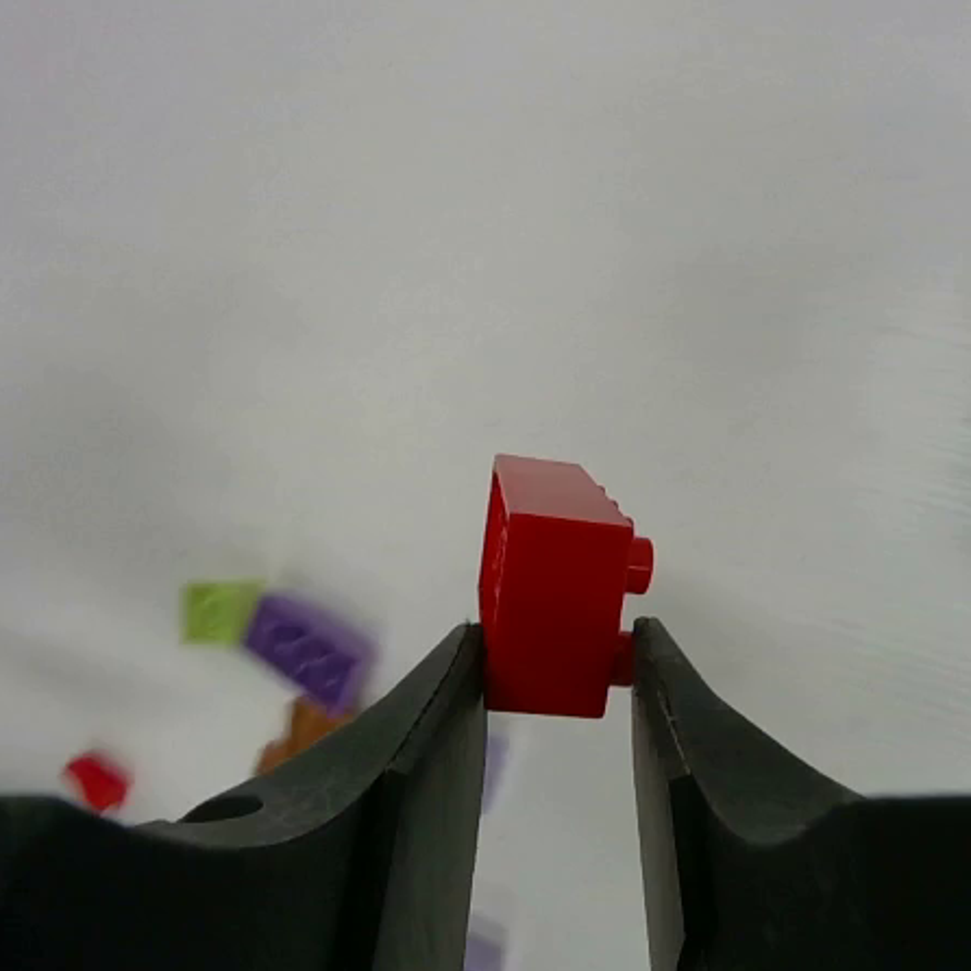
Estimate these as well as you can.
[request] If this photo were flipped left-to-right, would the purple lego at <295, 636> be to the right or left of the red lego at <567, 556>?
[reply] right
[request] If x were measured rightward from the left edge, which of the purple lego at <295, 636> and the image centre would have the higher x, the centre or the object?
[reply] the centre
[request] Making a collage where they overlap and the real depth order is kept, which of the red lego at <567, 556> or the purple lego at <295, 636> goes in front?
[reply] the red lego
